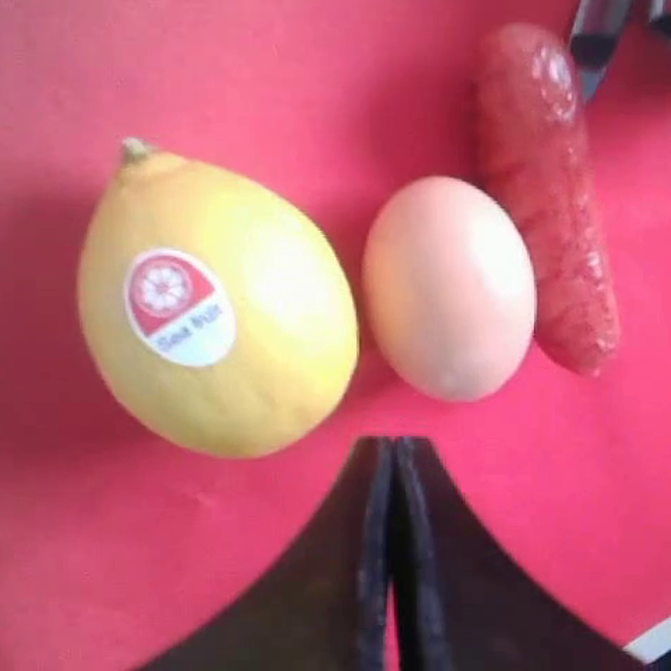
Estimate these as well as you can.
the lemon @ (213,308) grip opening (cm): 5.7
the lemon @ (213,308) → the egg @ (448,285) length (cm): 5.4
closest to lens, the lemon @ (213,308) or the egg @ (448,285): lemon
